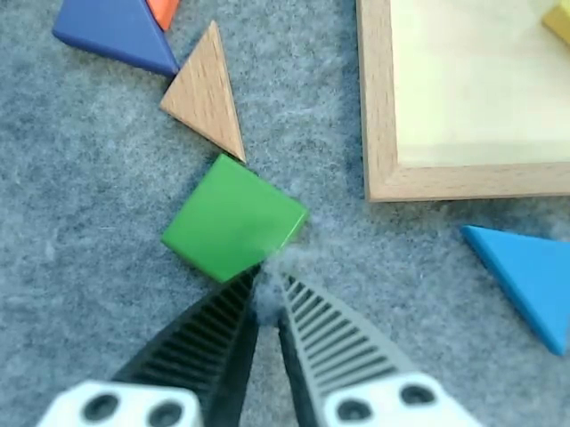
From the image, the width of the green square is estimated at 3.3 cm.
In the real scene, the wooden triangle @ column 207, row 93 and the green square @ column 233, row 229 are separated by 4.7 cm, point to point.
